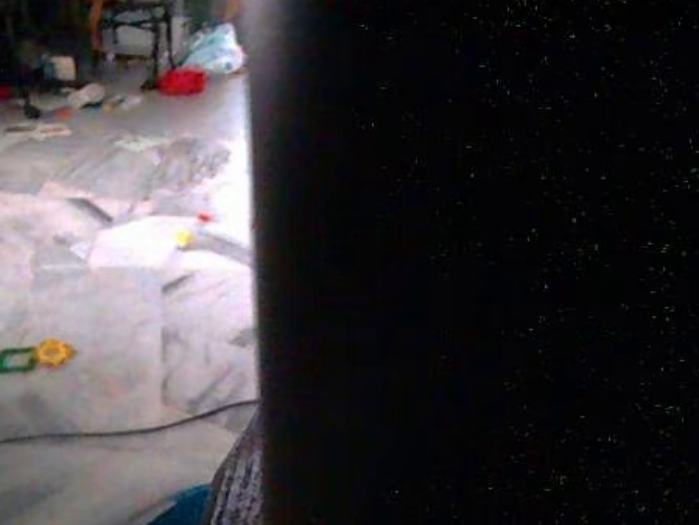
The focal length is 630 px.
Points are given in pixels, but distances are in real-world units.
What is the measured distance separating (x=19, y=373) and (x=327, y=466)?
1.350 meters

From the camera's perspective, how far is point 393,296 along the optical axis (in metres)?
0.054

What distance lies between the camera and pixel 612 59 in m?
0.053

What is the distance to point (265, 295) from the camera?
0.054m

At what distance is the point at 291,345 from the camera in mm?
54

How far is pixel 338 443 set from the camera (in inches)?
2.19

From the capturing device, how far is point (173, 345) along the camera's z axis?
1.353m

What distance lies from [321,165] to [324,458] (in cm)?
2.5

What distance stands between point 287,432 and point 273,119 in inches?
1.04

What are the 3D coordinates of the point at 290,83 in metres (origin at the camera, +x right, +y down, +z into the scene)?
(-0.005, -0.014, 0.052)

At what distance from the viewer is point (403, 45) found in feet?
0.172

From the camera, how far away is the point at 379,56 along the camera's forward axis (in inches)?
2.06

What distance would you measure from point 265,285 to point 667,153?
0.035 m

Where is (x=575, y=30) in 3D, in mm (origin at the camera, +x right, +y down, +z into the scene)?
(18, -18, 53)

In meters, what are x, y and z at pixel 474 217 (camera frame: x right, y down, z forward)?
(0.010, -0.004, 0.054)

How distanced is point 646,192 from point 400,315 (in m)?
0.023

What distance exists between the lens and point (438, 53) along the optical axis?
5.3 cm
